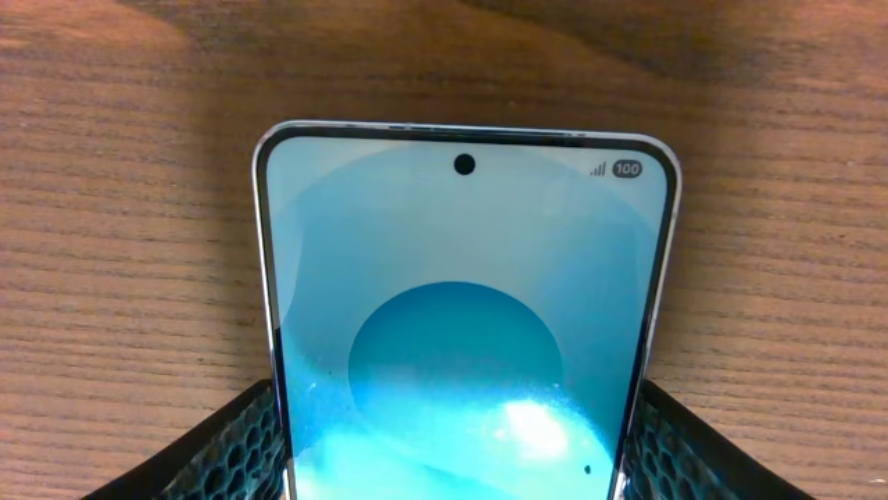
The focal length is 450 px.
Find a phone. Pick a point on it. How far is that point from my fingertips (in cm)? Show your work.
Where the fingertips would meet: at (442, 411), depth ≈ 9.5 cm
Phone: at (464, 242), depth ≈ 7.9 cm
Forward = object depth - fingertip depth = 7.9 - 9.5 = -1.6 cm
Right of the fingertips ≈ 0.4 cm
Down from the fingertips ≈ -3.5 cm
Distance = √(forward² + right² + down²) = √((-1.6)² + 0.4² + (-3.5)²) = 3.9 cm
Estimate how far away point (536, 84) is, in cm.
7.6
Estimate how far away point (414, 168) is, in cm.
7.5
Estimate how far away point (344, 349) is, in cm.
8.6
